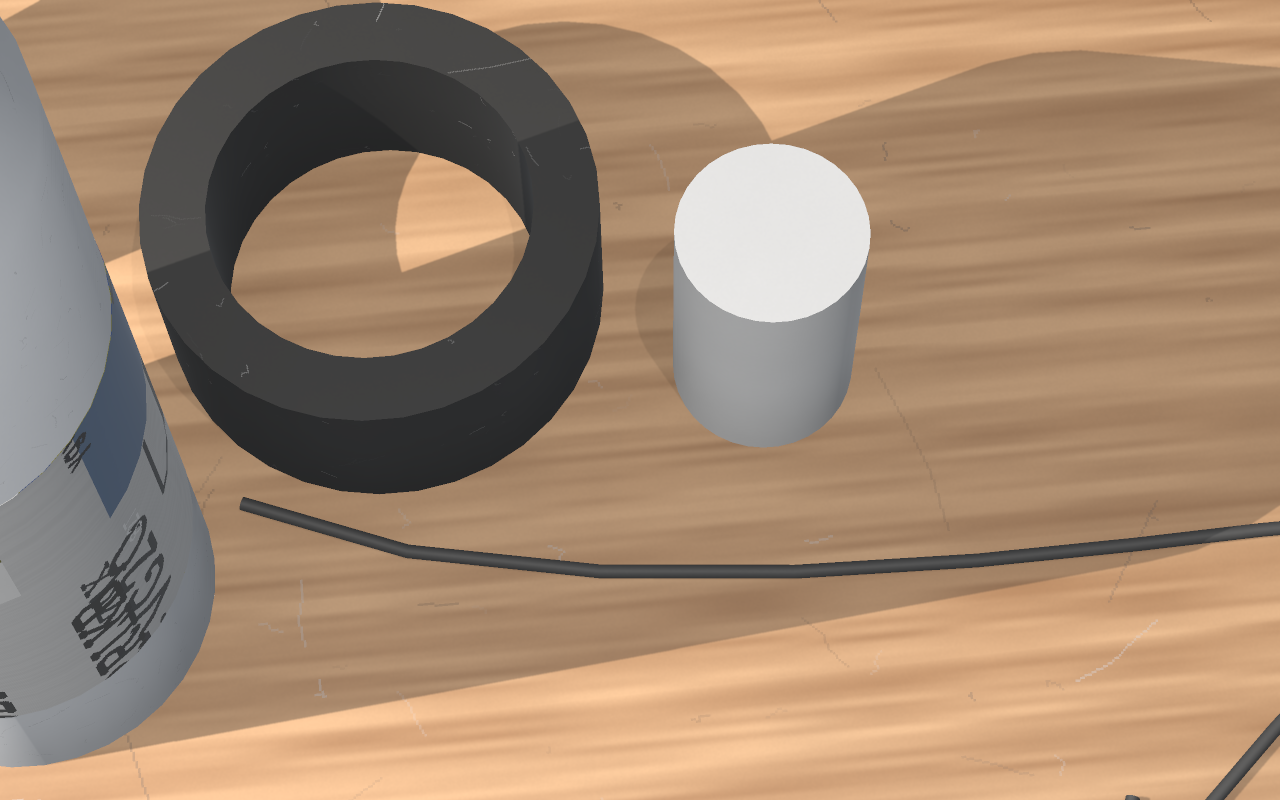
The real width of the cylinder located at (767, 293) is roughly 0.04 m.
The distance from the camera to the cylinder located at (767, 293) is 0.71 m.
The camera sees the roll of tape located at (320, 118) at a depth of 0.78 m.
